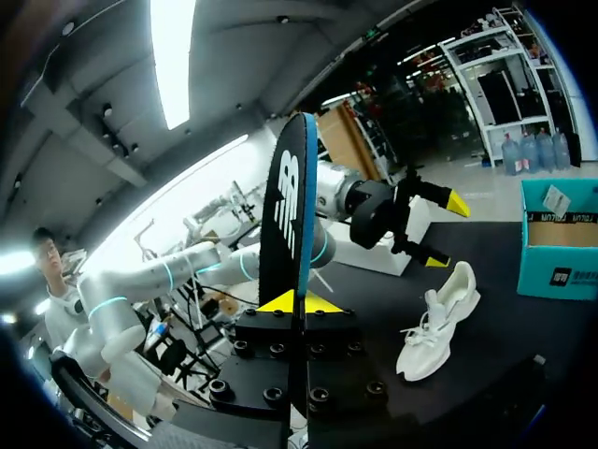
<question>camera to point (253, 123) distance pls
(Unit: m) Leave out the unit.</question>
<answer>4.71</answer>
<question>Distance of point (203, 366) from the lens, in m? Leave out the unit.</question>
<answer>1.60</answer>
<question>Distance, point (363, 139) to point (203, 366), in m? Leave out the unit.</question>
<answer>4.15</answer>
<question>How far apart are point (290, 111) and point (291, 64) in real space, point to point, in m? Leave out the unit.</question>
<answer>1.60</answer>
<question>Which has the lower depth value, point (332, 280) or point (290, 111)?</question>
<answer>point (332, 280)</answer>
